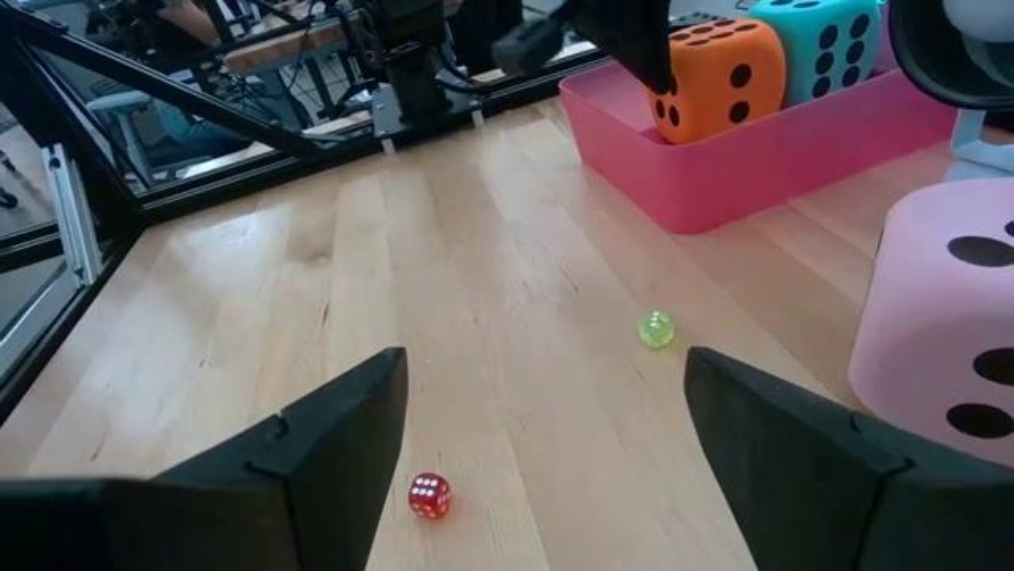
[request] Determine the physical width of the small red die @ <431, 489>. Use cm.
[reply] 1.8
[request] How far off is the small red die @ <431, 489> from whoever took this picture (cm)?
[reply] 21.9
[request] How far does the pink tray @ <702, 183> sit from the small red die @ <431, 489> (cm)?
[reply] 23.8
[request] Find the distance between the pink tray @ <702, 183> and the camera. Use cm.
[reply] 32.1
